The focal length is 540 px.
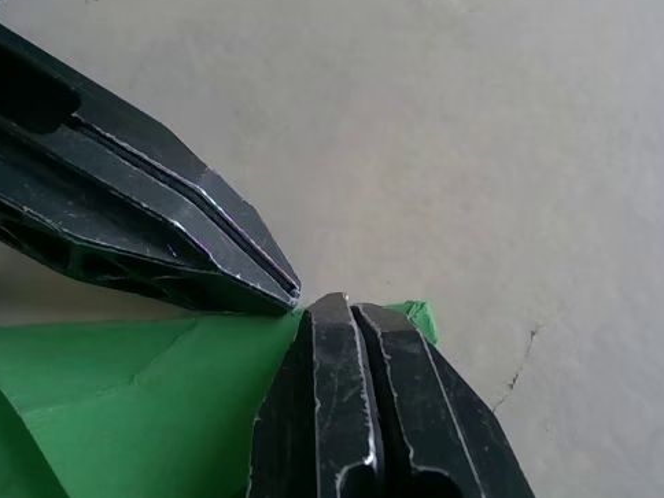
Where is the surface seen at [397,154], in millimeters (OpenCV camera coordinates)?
(15, -22, 124)

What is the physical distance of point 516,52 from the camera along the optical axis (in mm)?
136

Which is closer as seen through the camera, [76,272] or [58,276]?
[76,272]

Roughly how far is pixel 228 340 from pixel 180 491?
0.093 feet

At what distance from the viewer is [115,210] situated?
0.089 meters

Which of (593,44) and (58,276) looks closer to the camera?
(58,276)

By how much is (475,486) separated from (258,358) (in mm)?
54

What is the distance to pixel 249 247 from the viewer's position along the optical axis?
0.323 ft

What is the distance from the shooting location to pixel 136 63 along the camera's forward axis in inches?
5.64

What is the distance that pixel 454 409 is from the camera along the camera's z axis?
67 millimetres

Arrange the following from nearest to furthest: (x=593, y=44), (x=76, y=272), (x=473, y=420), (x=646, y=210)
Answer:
(x=473, y=420) < (x=76, y=272) < (x=646, y=210) < (x=593, y=44)

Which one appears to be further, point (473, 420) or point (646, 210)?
point (646, 210)

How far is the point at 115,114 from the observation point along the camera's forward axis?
93mm

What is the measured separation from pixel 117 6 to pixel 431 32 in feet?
0.300

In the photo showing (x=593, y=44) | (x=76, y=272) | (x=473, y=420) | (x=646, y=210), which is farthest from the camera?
(x=593, y=44)

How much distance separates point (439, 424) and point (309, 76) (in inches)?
3.93

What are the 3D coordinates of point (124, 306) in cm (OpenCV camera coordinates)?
(-4.3, 1.2, 10.9)

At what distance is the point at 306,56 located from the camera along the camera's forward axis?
0.140 m

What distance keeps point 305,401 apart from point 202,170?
0.049 m

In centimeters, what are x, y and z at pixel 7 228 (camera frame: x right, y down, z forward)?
(-5.5, -0.3, 8.9)

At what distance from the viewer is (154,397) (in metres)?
0.098

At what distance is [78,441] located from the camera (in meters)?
0.093

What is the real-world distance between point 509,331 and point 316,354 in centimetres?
4.7
